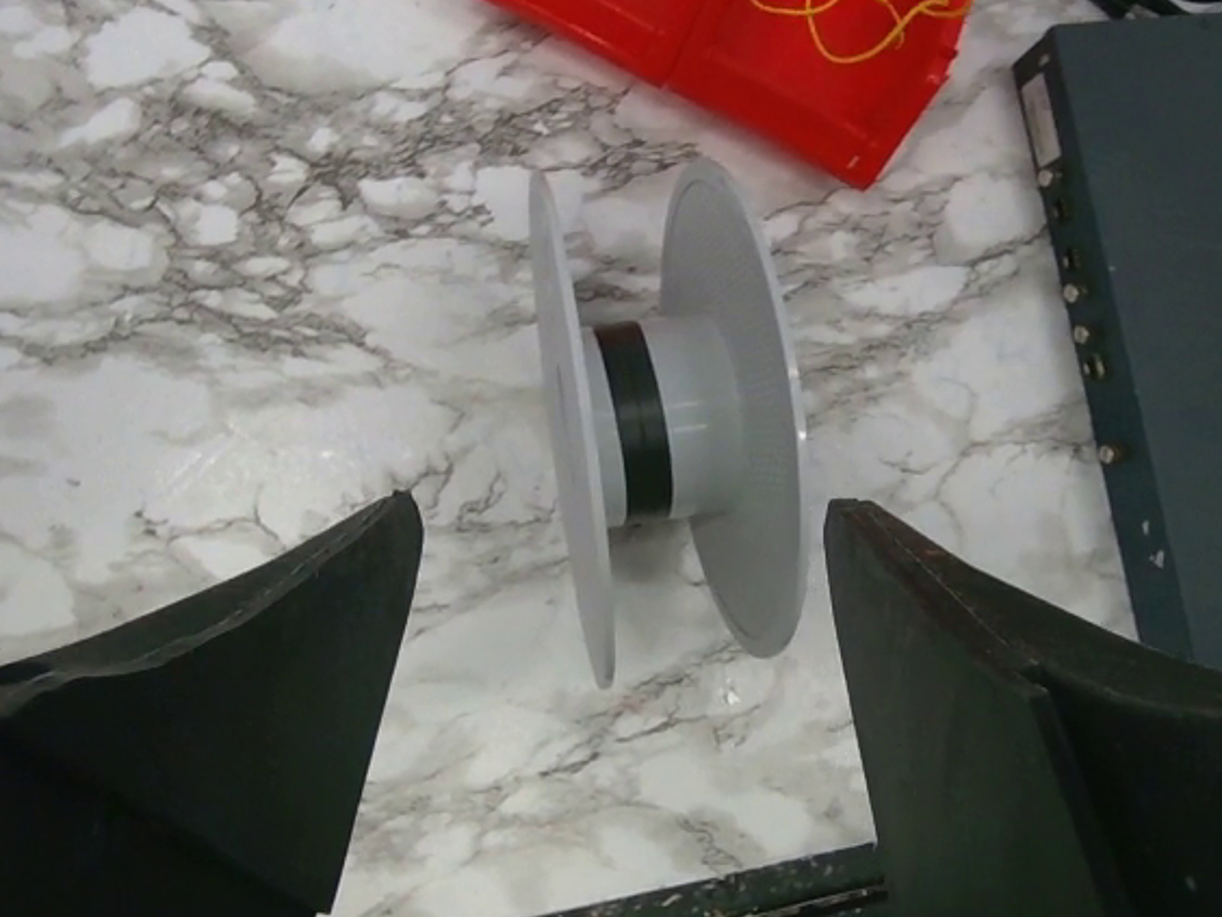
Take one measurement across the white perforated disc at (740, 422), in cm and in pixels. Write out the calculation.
True size ≈ 18.3 cm
Endpoints: (705, 162), (773, 654)
Size in the image = √((773 - 705)² + (654 - 162)²) = 497 px
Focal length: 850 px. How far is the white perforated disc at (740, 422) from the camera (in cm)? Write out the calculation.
Distance = focal length · true size / size in the image = 850 · 18.3 / 497 = 31.3 cm
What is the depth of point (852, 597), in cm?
13.6
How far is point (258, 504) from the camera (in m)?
0.41
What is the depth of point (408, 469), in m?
0.42
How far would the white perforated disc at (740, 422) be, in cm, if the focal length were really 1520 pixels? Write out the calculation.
Distance = focal length · true size / size in the image = 1520 · 18.3 / 497 = 56.0 cm
